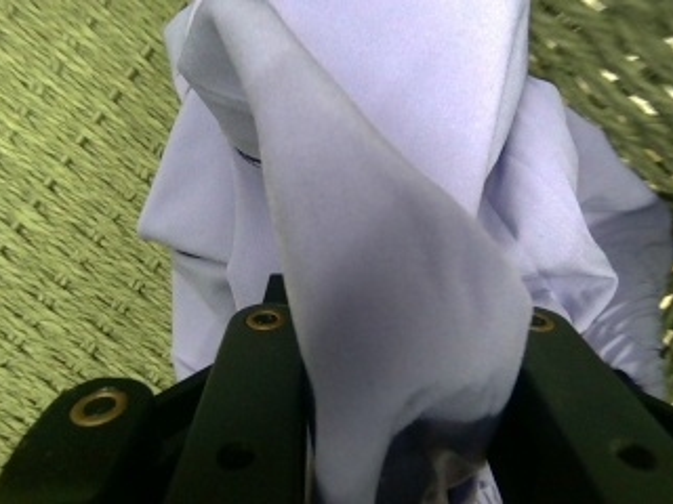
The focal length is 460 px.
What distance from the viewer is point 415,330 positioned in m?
0.064

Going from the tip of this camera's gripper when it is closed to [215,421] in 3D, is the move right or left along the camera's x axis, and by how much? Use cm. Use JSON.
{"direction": "left", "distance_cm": 2.7}

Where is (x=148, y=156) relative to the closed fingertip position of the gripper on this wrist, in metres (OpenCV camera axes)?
(-0.083, -0.038, 0.062)

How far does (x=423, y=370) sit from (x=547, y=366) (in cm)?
1.9

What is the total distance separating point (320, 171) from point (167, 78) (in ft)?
0.446

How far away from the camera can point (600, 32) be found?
0.093 metres

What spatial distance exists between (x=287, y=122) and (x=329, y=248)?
0.76 inches

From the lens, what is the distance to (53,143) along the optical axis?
172mm

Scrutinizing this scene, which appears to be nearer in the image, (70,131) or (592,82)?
(592,82)

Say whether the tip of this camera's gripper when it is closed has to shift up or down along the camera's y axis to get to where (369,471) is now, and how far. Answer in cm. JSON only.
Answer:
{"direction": "down", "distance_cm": 2.8}

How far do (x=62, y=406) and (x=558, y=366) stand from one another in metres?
0.069

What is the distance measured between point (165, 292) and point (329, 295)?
0.129m

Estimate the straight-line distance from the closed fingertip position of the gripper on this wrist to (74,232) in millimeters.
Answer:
127

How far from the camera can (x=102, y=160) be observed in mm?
174

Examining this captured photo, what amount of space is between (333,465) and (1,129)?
0.183 metres

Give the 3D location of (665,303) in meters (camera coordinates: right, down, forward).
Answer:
(0.092, 0.014, 0.125)

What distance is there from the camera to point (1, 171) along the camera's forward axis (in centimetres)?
17.2

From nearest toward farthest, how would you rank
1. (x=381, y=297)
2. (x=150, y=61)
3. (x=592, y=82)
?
(x=381, y=297) < (x=592, y=82) < (x=150, y=61)

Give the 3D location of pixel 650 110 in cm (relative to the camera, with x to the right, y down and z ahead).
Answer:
(7.2, -3.3, 10.3)

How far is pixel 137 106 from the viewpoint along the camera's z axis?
0.173m

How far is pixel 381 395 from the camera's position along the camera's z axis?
0.063 meters

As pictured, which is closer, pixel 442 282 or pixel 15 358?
pixel 442 282

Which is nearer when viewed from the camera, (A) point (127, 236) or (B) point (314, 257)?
(B) point (314, 257)

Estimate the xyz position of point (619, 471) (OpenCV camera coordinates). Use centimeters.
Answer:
(3.1, 2.4, 4.8)

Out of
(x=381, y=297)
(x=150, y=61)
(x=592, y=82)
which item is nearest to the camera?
(x=381, y=297)

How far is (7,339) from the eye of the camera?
176 millimetres

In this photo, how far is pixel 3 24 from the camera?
17.0cm
